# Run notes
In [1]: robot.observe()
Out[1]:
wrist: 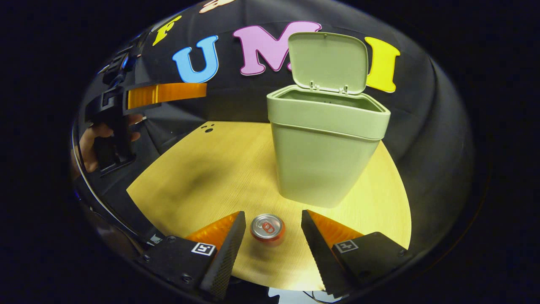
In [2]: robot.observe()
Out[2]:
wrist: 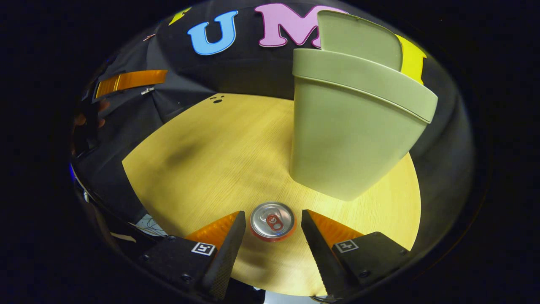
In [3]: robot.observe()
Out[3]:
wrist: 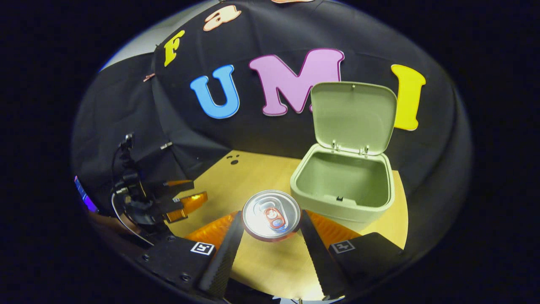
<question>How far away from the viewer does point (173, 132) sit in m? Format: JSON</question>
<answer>{"result_m": 0.809}</answer>
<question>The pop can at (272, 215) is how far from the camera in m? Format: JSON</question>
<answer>{"result_m": 0.126}</answer>
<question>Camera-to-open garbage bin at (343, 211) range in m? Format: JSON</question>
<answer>{"result_m": 0.175}</answer>
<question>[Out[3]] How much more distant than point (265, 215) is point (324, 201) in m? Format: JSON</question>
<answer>{"result_m": 0.064}</answer>
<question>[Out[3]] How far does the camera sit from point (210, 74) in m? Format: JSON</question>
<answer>{"result_m": 0.484}</answer>
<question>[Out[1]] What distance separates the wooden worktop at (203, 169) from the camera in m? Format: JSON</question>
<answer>{"result_m": 0.463}</answer>
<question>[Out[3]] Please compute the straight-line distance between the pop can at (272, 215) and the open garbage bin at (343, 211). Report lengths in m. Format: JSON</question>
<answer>{"result_m": 0.126}</answer>
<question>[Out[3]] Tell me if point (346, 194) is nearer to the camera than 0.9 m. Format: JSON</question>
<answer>{"result": true}</answer>
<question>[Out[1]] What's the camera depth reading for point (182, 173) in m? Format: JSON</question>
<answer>{"result_m": 0.446}</answer>
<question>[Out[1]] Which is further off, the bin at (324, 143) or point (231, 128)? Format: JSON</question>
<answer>{"result": "point (231, 128)"}</answer>
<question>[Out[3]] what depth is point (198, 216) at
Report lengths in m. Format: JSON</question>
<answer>{"result_m": 0.482}</answer>
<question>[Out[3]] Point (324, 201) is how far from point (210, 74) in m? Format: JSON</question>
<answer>{"result_m": 0.706}</answer>
